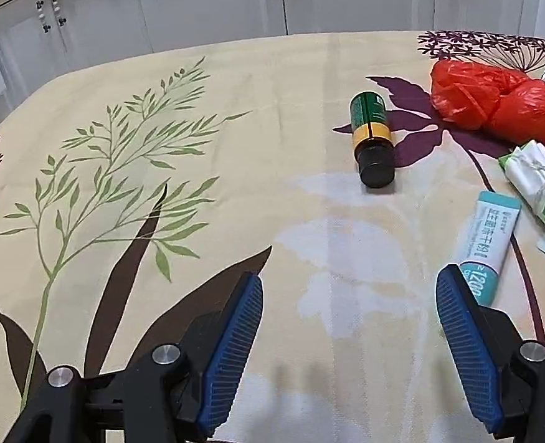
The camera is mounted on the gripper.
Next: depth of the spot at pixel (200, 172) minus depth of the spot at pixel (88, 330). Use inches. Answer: Around 2.7 inches.
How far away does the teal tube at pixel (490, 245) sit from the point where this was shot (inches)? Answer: Around 6.0 inches.
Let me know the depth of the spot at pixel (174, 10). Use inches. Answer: Around 38.8 inches.
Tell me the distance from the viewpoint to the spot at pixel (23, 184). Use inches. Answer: Around 10.8 inches.
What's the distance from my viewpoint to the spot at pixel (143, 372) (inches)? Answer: Around 2.9 inches.
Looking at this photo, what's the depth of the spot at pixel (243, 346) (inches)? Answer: Around 3.8 inches.
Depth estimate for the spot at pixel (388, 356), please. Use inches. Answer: Around 5.6 inches.
